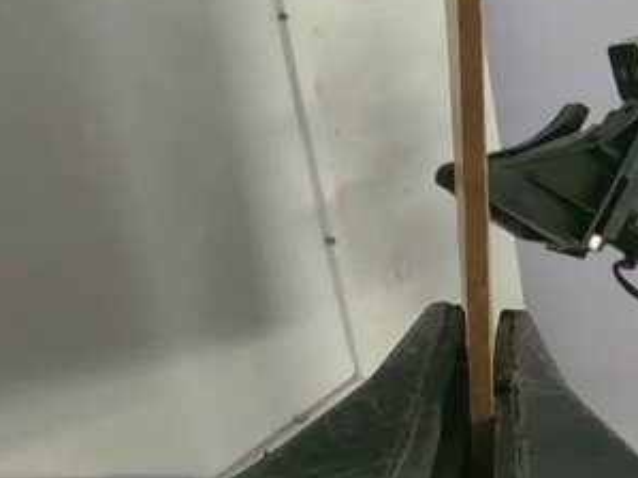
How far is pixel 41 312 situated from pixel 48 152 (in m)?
0.077

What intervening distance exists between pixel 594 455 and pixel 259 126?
1.797ft

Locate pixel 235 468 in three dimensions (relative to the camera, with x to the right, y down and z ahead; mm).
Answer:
(-45, 135, 567)

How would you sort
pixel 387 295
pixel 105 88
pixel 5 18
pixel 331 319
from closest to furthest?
pixel 5 18 → pixel 105 88 → pixel 331 319 → pixel 387 295

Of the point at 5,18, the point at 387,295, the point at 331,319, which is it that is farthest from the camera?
the point at 387,295

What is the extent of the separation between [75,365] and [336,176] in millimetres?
266

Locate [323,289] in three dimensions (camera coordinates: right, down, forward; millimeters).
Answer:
(6, 35, 659)

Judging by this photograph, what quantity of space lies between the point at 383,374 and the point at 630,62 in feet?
1.712

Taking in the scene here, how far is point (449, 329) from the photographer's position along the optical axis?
0.128m

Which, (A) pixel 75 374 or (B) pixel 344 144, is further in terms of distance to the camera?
(B) pixel 344 144

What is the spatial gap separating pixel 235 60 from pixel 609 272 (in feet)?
1.766

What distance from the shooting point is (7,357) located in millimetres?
450

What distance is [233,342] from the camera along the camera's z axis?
0.578 meters

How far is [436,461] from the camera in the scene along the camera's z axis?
90 mm

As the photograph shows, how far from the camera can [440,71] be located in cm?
85.1

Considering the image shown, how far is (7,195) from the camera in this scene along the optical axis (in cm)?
45.8

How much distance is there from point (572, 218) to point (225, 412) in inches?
9.25

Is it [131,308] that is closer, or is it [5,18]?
[5,18]

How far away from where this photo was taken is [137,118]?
1.735 ft

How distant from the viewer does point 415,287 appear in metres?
0.771

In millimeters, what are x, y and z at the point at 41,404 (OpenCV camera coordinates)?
(-124, 76, 463)

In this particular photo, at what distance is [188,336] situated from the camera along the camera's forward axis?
54.6 centimetres
